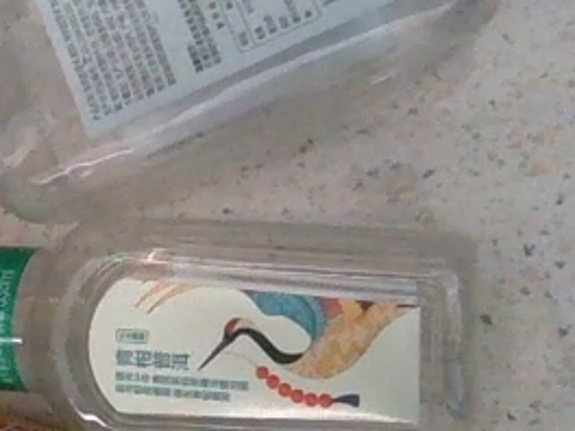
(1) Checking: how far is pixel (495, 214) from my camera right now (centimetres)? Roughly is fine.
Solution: Pixel (495, 214) sits about 25 centimetres away.
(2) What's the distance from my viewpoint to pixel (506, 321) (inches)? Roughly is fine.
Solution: 10 inches.
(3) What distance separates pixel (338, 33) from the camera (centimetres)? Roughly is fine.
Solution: 20 centimetres from the camera.
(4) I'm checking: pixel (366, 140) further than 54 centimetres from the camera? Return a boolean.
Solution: False
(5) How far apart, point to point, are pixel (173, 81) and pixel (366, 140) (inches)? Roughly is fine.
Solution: That's roughly 3 inches.
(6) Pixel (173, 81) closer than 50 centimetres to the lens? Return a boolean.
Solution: True
